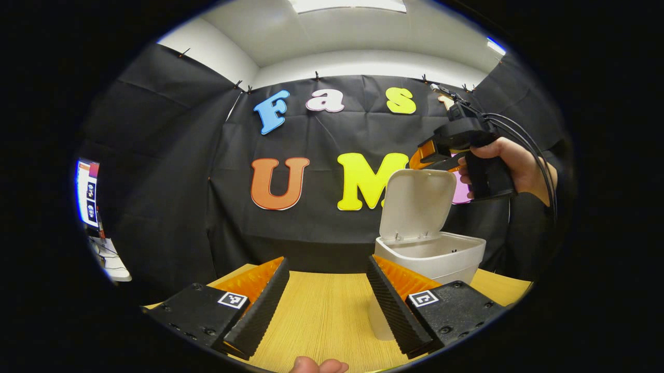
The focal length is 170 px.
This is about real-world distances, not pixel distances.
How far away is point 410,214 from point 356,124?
0.63m

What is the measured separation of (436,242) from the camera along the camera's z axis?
33.9 cm

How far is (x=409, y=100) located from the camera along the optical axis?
2.545 ft

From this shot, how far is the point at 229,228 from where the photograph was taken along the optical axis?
71.5 centimetres

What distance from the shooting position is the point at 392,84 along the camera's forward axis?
786 millimetres

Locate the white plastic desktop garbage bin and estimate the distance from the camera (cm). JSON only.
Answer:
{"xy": [438, 261], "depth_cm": 18.3}

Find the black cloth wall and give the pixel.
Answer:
[171,170]

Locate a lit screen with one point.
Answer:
(87, 192)

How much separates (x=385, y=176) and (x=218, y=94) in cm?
109.1

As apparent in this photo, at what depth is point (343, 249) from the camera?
67.7 cm

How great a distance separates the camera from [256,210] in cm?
73.1

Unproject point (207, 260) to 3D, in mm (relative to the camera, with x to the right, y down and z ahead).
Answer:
(-649, 426, 626)

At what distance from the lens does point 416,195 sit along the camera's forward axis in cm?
32.4

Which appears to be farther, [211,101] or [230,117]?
[230,117]

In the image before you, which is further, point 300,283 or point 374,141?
point 374,141

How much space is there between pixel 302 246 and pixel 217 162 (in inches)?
25.60

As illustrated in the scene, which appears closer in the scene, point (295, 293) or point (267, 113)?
point (295, 293)

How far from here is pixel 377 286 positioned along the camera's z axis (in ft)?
0.35

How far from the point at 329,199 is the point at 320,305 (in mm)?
493

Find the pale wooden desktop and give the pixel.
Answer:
(322, 316)

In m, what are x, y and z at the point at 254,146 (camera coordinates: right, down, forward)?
(-0.403, -0.265, 0.796)
